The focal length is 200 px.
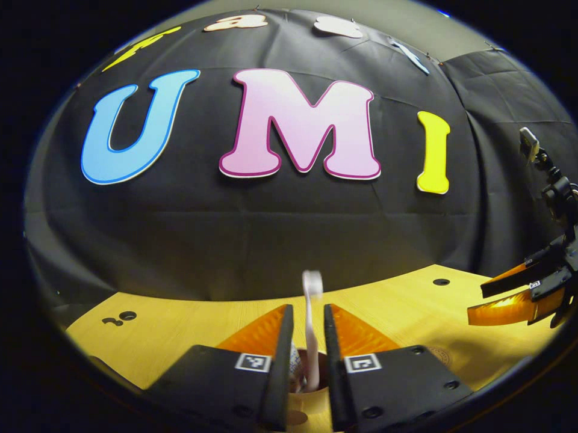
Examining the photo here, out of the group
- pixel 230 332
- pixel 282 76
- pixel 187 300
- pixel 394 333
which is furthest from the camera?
pixel 187 300

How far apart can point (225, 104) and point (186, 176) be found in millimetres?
188

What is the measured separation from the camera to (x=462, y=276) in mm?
379

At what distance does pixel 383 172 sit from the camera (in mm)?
420

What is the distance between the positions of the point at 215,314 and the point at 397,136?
65.8cm

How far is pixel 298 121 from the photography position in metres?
0.360

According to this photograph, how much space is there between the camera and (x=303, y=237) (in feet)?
1.361

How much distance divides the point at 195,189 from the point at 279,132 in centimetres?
21.0

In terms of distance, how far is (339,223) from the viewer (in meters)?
0.423

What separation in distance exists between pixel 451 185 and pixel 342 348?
0.682m

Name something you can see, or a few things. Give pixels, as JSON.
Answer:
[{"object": "toothbrush", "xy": [311, 337]}, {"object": "cup", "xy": [301, 384]}]

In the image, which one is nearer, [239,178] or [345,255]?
[239,178]

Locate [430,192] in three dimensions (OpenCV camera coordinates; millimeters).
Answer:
(415, -87, 457)

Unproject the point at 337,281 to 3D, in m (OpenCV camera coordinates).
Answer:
(0.119, 0.186, 0.449)

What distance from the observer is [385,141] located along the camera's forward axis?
40.6 centimetres

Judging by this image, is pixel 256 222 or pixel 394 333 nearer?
pixel 394 333

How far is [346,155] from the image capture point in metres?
0.394

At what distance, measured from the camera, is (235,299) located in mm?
423
